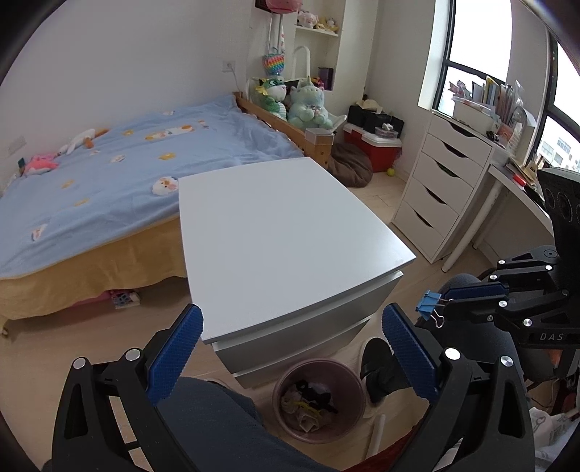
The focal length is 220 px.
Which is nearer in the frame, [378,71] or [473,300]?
[473,300]

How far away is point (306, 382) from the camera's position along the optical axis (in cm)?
56.1

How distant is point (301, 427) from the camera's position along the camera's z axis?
458mm

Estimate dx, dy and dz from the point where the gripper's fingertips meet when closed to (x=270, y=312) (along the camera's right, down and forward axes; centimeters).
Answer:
(-2.6, 4.3, 12.4)

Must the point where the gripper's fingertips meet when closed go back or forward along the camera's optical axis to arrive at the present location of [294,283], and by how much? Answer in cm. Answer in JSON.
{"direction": "forward", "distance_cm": 15.6}

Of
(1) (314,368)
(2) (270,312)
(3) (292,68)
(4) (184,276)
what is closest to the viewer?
(2) (270,312)

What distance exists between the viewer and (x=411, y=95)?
1.246m

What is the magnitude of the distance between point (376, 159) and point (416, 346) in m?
1.738

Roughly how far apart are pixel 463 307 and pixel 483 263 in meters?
1.446

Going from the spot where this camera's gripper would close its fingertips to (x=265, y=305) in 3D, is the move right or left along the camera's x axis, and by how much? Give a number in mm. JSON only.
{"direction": "left", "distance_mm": 32}

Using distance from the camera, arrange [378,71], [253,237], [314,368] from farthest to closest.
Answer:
[378,71] → [314,368] → [253,237]

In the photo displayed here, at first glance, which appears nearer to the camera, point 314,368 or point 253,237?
point 253,237

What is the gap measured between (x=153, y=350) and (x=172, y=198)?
0.538 metres

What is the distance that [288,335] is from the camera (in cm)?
31.7

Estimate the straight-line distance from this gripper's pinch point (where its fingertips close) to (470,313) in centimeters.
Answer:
12.9

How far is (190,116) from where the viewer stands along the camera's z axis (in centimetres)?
111.3

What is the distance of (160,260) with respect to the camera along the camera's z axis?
57.1 centimetres

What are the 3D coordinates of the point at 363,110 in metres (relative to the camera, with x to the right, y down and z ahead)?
(0.553, -1.062, 1.449)

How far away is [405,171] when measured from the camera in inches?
62.56

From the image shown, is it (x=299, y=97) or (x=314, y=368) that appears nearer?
(x=314, y=368)

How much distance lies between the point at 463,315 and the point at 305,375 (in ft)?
1.694

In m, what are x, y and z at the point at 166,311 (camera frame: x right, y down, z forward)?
(-0.473, 0.244, 0.714)

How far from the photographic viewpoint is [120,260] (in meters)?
0.509

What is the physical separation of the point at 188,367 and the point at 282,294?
562 mm

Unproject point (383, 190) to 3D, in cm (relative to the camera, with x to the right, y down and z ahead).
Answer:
(65.3, -39.7, 147.4)

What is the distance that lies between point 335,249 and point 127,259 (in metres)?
0.573

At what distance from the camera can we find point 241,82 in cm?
116.1
